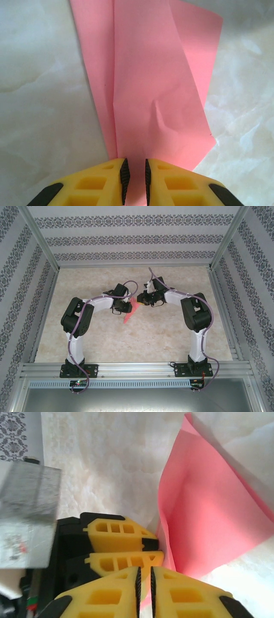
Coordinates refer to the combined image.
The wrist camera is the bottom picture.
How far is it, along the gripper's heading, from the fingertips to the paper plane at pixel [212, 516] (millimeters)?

39

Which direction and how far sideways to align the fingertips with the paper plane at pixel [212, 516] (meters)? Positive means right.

+0.044

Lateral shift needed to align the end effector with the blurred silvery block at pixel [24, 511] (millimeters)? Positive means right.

-52

